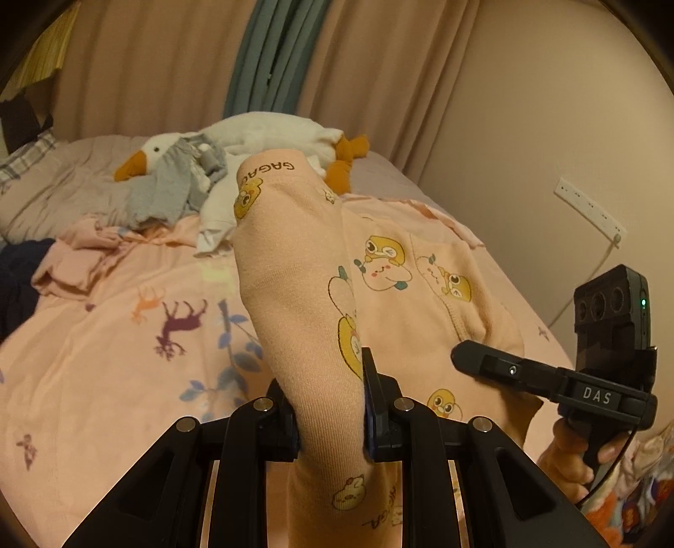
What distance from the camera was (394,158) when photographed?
4.844ft

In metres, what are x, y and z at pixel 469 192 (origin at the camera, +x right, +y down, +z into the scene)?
(0.769, -0.556, 1.287)

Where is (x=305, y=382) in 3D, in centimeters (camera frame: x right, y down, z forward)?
(-1.0, 2.9, 7.7)

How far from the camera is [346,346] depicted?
0.284 ft

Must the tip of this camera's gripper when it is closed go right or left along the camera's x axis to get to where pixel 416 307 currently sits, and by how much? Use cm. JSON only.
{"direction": "right", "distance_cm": 5.0}

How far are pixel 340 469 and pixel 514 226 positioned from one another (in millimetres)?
1378

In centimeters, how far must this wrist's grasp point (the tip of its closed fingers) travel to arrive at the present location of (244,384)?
24.4

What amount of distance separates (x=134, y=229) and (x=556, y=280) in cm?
150.6

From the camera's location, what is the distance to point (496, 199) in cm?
112.6

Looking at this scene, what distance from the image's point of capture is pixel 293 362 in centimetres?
8.0

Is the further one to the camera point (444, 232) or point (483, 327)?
point (444, 232)

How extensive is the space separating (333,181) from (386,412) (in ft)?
2.591

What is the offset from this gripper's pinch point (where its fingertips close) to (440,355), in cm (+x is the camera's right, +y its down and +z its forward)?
(6.3, 0.5, 1.2)

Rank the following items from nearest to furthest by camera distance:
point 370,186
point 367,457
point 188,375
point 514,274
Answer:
1. point 367,457
2. point 188,375
3. point 370,186
4. point 514,274

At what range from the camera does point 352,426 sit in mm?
74

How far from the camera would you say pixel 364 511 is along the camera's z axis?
0.237 feet

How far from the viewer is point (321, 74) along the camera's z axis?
95.2cm

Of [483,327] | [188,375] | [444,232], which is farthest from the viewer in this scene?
[444,232]

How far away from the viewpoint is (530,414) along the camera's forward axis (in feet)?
0.376

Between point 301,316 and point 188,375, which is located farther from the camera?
point 188,375

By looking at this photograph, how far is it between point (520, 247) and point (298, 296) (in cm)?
133.3

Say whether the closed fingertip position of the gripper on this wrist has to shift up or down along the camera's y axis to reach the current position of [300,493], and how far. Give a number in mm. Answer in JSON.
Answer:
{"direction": "down", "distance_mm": 42}

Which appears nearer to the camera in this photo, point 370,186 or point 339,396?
point 339,396

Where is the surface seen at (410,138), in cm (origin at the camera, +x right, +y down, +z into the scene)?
(46.5, -93.6, 137.7)

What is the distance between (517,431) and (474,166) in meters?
1.516

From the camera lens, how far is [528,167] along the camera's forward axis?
36.01 inches

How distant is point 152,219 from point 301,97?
3.264 ft
